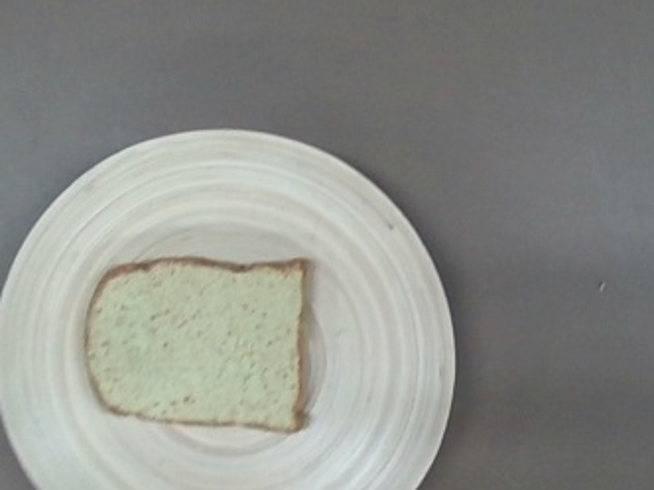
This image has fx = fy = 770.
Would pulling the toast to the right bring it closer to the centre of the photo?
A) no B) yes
B
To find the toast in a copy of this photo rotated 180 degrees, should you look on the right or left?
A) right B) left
A
